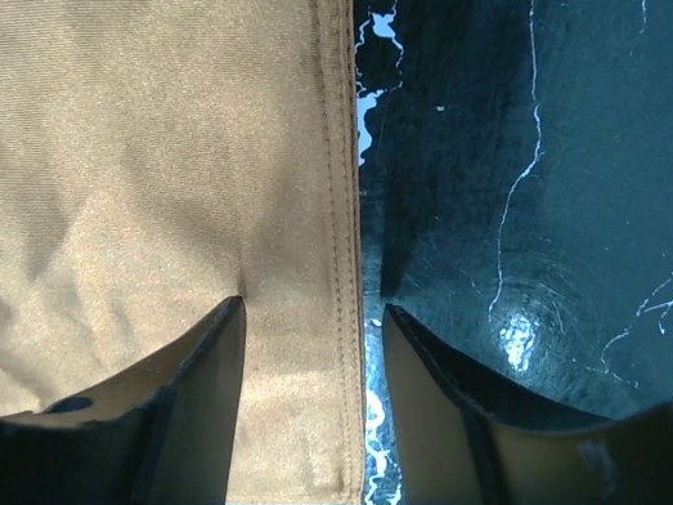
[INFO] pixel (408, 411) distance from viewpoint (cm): 11
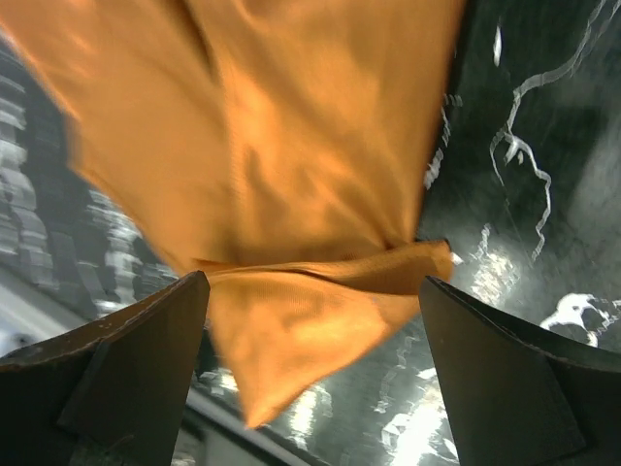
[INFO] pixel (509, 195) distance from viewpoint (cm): 17
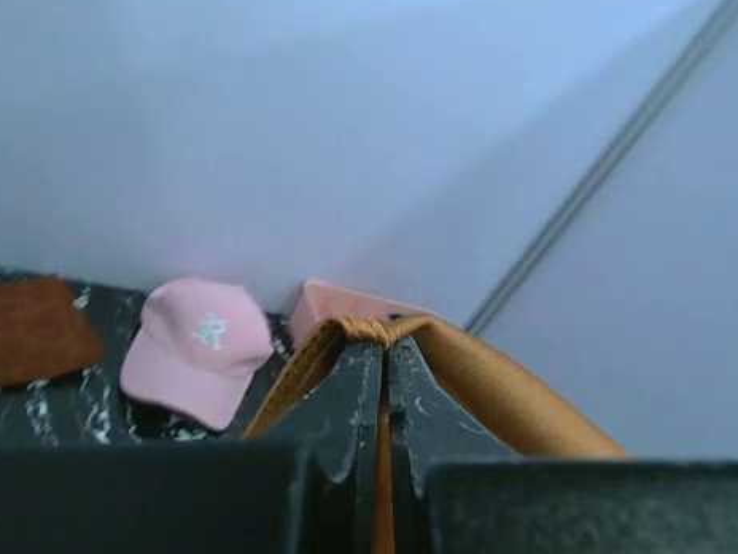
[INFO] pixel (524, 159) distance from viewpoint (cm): 105
